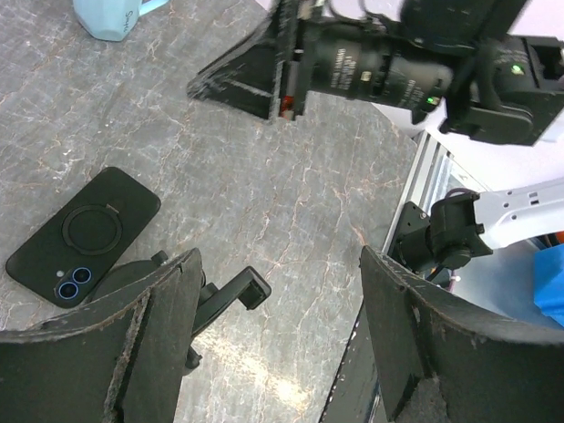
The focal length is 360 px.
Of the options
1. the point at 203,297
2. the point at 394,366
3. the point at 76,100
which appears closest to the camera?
the point at 394,366

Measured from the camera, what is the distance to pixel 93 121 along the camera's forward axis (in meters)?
0.42

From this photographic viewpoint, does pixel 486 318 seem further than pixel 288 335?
No

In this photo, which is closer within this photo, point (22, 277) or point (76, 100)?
point (22, 277)

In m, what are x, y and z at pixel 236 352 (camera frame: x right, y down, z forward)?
(-0.051, 0.159, 0.402)

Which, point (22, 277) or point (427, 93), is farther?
point (22, 277)

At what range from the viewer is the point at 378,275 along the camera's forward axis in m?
0.12

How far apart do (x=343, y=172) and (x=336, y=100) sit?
0.15 metres

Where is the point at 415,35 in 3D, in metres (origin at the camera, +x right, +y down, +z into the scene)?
(0.089, -0.118, 0.237)

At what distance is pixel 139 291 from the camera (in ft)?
0.32

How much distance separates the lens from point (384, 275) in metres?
0.12

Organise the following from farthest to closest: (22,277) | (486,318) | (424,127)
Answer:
(424,127) > (22,277) > (486,318)

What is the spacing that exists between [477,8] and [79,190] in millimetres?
395

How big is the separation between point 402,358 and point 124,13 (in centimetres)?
49.2

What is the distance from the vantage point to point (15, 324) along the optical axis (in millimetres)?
321

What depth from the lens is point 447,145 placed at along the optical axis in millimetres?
761

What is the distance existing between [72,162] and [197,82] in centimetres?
19.7

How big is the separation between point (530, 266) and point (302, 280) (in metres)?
0.56

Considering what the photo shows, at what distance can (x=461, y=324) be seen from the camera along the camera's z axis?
0.07 metres

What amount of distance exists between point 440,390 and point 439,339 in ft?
0.04

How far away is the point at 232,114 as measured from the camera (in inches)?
20.79

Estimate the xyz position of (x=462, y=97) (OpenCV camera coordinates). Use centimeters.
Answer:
(13.2, -8.4, 25.9)

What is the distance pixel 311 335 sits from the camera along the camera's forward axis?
0.45m
